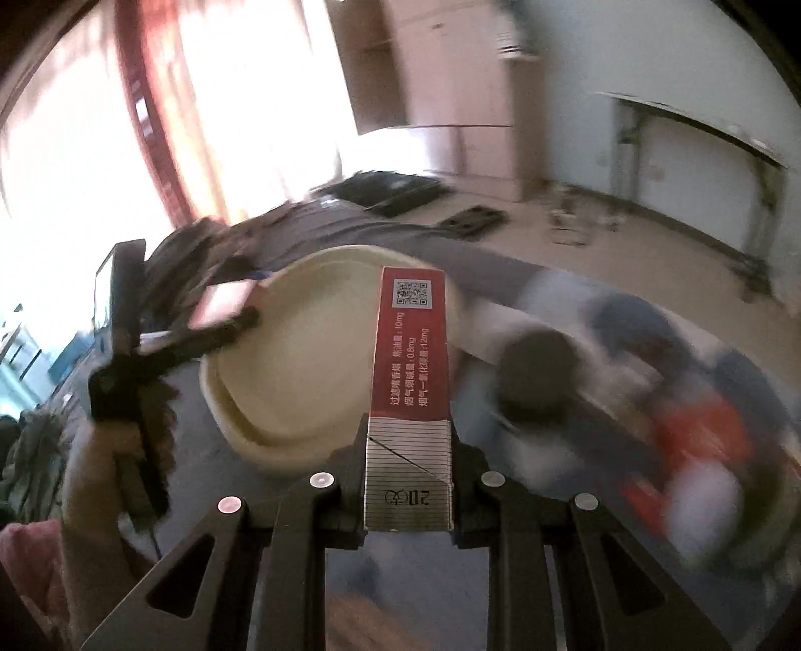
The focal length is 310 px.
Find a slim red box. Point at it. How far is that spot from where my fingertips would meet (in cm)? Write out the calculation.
Where the fingertips would meet: pixel (410, 428), depth ≈ 12.9 cm
Slim red box: pixel (407, 477), depth ≈ 7.9 cm
Forward = object depth - fingertip depth = 7.9 - 12.9 = -5.0 cm
Right of the fingertips ≈ -0.1 cm
Down from the fingertips ≈ 0.0 cm
Straight-line distance = √(forward² + right² + down²) = √((-5.0)² + (-0.1)² + 0.0²) = 5.0 cm
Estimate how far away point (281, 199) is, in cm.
174.6
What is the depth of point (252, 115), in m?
1.277
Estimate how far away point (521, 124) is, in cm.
126.8
